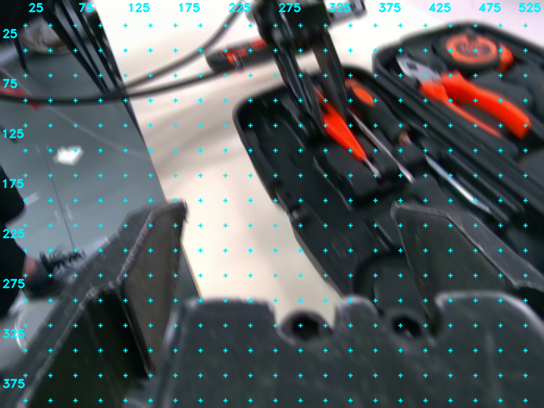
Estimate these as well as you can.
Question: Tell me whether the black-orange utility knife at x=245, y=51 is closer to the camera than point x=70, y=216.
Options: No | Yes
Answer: Yes

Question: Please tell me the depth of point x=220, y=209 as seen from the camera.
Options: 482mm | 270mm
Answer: 270mm

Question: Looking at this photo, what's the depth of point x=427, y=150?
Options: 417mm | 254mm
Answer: 254mm

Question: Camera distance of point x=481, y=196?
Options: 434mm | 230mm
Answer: 230mm

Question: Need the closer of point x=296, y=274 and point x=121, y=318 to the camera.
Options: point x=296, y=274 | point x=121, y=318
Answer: point x=121, y=318

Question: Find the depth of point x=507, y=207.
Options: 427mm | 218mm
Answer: 218mm

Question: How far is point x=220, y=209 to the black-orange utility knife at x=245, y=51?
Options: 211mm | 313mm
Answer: 211mm

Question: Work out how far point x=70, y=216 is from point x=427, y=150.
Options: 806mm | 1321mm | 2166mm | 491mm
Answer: 1321mm

